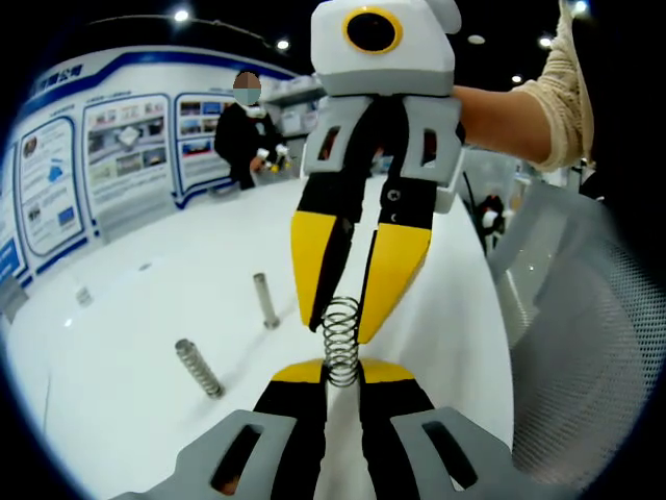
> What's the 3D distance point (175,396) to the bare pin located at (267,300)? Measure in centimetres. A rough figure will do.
Point (175,396) and the bare pin located at (267,300) are 13 centimetres apart.
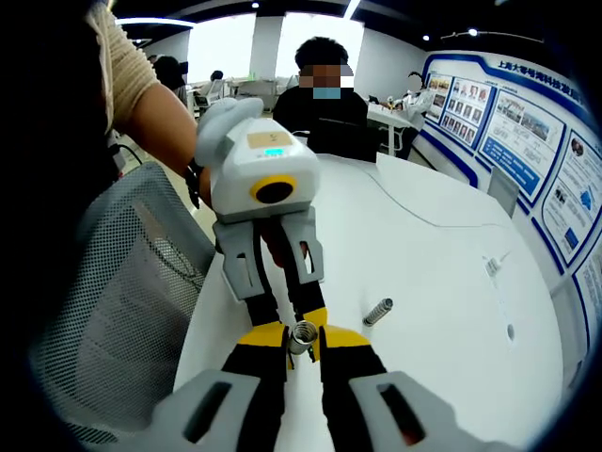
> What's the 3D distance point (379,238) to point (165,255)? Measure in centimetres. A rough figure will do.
Point (379,238) and point (165,255) are 35 centimetres apart.
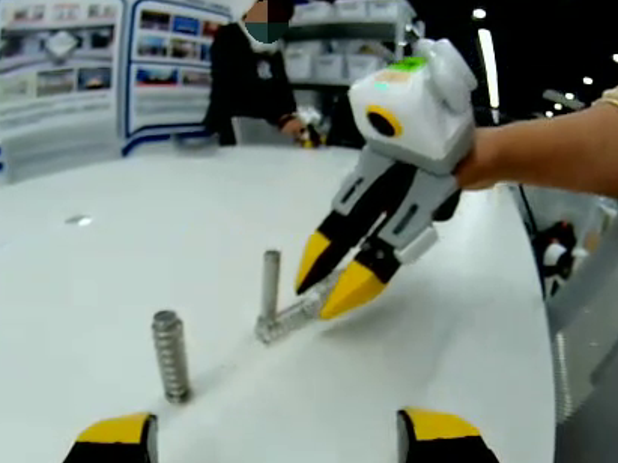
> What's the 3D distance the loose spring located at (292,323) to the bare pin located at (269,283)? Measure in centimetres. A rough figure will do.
The loose spring located at (292,323) and the bare pin located at (269,283) are 4 centimetres apart.
